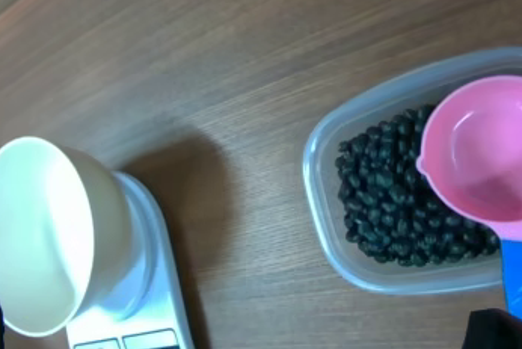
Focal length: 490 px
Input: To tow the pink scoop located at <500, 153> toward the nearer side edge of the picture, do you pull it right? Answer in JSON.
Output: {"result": "yes"}
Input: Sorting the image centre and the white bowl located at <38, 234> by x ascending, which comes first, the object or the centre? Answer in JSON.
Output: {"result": "the object"}
